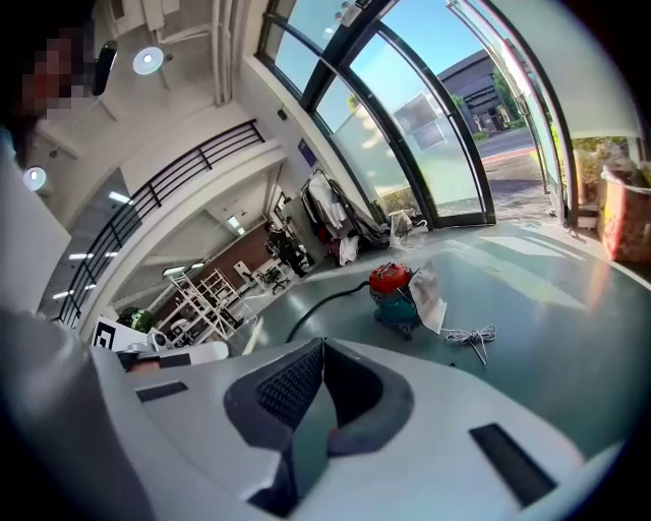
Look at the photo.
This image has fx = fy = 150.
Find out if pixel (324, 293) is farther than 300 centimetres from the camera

No.

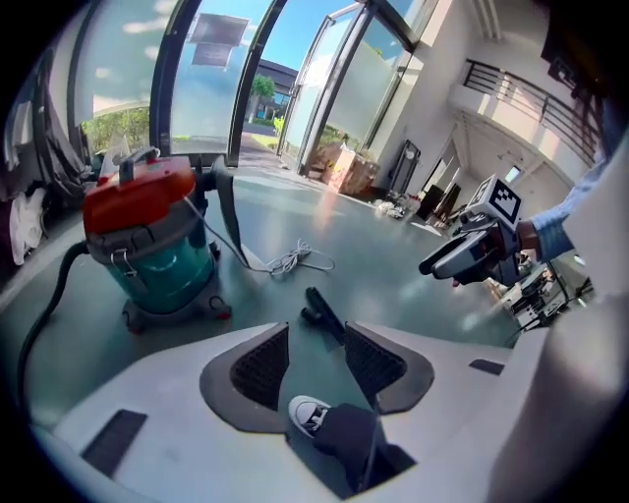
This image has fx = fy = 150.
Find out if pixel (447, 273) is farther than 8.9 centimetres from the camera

Yes.

